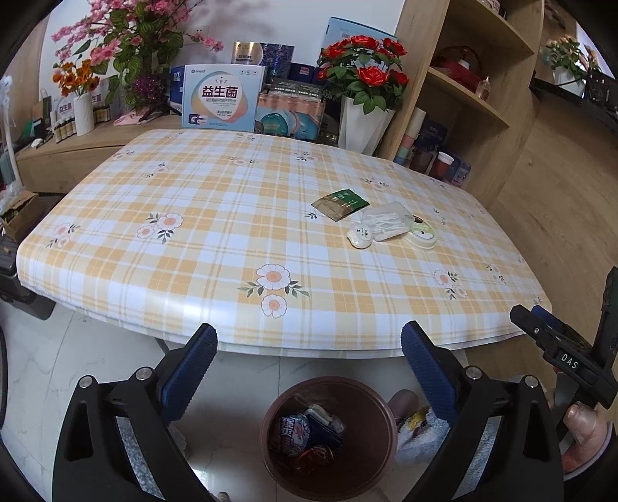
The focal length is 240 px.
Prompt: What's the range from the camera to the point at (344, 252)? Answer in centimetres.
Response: roughly 32.5 centimetres

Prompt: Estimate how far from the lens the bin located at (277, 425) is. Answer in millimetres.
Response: roughly 447 millimetres

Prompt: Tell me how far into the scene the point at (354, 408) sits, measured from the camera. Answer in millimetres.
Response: roughly 462 millimetres

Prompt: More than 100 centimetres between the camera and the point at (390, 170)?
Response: no

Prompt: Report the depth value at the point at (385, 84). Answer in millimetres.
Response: roughly 522 millimetres

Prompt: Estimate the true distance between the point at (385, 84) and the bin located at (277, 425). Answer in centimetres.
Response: roughly 93.2 centimetres

